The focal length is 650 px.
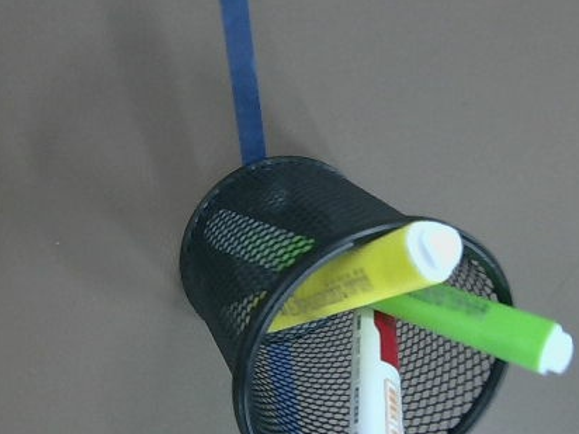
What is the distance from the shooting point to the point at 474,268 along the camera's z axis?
19.3 cm

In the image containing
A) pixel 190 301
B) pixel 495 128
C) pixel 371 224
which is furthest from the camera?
pixel 495 128

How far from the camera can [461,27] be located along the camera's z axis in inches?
10.48

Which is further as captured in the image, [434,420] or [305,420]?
[305,420]

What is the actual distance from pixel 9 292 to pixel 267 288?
11.8 cm

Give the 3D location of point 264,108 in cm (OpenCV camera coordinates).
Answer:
(-0.9, -4.1, 24.9)

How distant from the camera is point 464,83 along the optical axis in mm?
275

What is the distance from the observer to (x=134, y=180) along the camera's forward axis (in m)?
0.241

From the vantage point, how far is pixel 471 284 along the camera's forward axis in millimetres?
200

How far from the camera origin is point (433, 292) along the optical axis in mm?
182

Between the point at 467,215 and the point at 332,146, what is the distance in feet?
0.255

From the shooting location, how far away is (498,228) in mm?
305

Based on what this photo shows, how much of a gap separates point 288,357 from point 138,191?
0.090 m

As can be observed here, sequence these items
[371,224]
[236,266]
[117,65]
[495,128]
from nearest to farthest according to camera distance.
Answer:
[371,224] < [236,266] < [117,65] < [495,128]

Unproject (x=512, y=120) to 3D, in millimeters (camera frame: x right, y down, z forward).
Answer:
(99, -43, 288)

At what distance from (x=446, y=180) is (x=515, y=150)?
0.037 m

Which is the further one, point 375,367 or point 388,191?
point 388,191

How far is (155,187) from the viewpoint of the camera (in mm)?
244

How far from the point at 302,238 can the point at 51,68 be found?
0.104 m

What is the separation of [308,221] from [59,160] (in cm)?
9.3

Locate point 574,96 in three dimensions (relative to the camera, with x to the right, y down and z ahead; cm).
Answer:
(13.1, -5.6, 29.6)

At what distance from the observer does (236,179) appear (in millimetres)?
250
